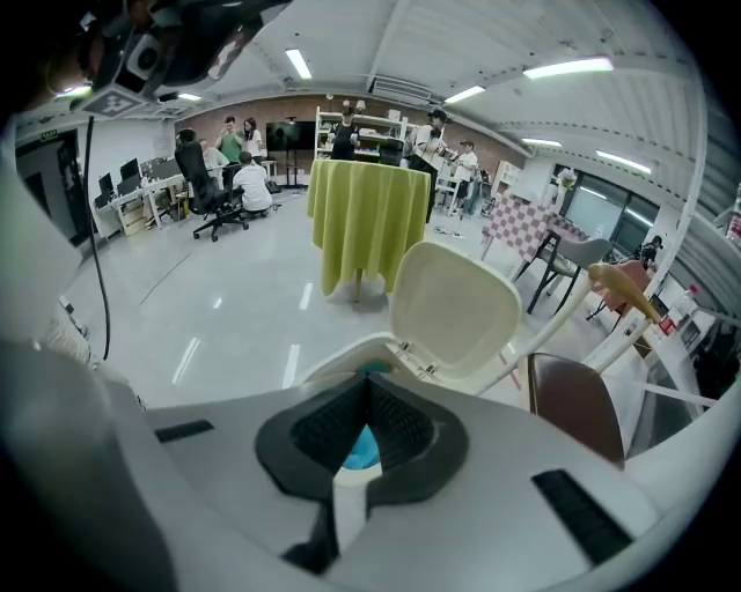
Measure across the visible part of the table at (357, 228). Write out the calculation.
True size ~ 55.9 cm
Edge pixels: (313, 226), (423, 233)
Size in the image = sqrt((423 - 313)**2 + (233 - 226)**2) = 110 px
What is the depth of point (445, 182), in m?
3.196
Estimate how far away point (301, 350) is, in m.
0.774
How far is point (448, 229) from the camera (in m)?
2.537
